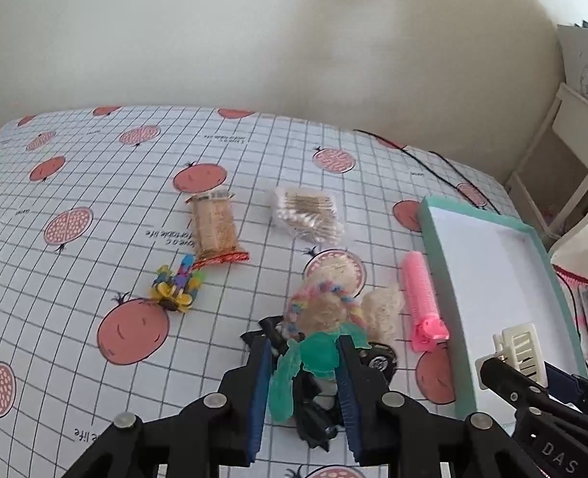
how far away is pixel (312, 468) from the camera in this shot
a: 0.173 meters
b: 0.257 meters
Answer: a
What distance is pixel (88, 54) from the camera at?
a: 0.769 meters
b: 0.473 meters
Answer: b
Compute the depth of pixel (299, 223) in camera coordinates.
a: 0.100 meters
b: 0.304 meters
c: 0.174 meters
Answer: b
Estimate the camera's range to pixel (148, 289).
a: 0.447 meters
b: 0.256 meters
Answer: b
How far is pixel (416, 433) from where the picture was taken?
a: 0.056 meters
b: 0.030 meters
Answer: a
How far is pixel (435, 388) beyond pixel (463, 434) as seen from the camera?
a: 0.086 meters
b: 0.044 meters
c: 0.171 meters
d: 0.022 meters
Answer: c
